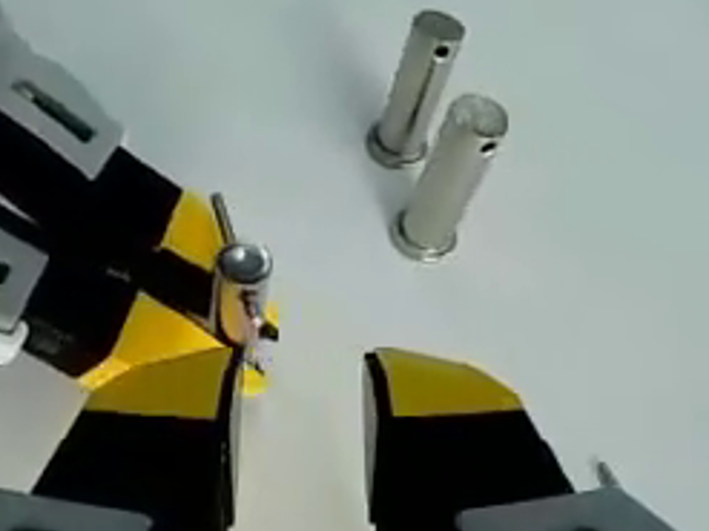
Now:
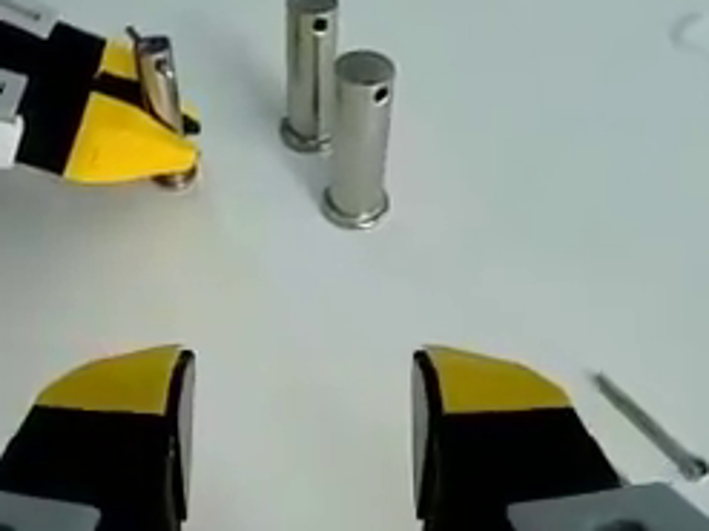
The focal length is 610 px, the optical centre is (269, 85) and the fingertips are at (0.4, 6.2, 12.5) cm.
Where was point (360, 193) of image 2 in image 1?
[434, 228]
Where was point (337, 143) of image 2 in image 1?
[426, 175]
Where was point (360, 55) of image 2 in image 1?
[477, 101]
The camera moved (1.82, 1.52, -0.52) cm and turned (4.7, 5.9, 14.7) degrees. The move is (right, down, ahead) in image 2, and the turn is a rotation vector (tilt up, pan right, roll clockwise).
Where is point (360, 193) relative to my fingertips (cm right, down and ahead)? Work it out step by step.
In image 1: (434, 228)
Lens distortion: too large to triangulate
Depth by eye ≈ 21.0 cm
Right of the camera = (x − centre x) × depth ÷ focal length = (360 − 269) × 21.0 ÷ 610 = 3.1 cm
Down from the camera = (y − centre y) × depth ÷ focal length = (193 − 85) × 21.0 ÷ 610 = 3.7 cm
Offset = (right, down, depth) − fingertips = (3.1, 3.7, 21.0) − (0.4, 6.2, 12.5) = (2.7, -2.5, 8.5) cm
Would closing now pinch that exact spot? no
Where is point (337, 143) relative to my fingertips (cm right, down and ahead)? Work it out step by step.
In image 1: (426, 175)
Lens distortion: too large to triangulate
Depth by eye ≈ 20.2 cm
Right of the camera = (x − centre x) × depth ÷ focal length = (337 − 269) × 20.2 ÷ 610 = 2.3 cm
Down from the camera = (y − centre y) × depth ÷ focal length = (143 − 85) × 20.2 ÷ 610 = 1.9 cm
Offset = (right, down, depth) − fingertips = (2.3, 1.9, 20.2) − (0.4, 6.2, 12.5) = (1.9, -4.3, 7.7) cm
Would closing now pinch that exact spot? no
